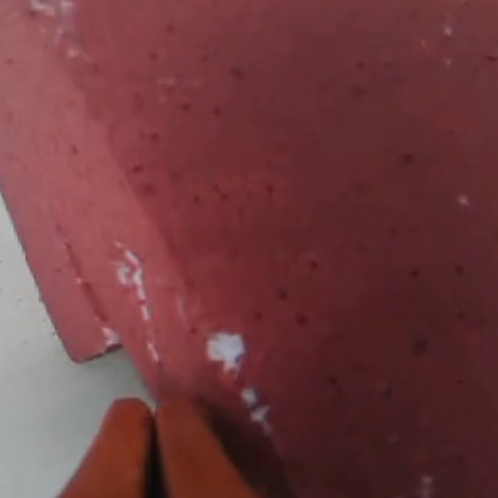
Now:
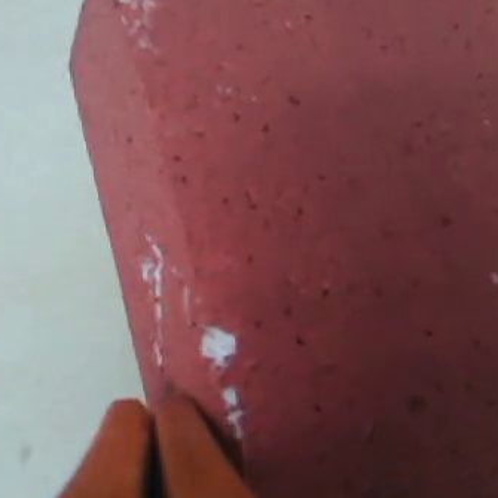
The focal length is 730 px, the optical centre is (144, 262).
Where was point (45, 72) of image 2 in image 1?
out of view
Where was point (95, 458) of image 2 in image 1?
on the gripper
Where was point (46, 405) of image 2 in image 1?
out of view
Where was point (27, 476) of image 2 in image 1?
out of view
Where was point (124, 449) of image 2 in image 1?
on the gripper
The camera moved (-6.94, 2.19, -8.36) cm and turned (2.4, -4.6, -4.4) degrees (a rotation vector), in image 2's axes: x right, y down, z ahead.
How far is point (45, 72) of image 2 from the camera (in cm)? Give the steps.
Same point in image 1: out of view, so can't triangulate
Depth ≈ 28.5 cm
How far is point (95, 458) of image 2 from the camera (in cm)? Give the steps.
Same point in image 1: it moves with the camera, so can't triangulate
Depth ≈ 9.5 cm
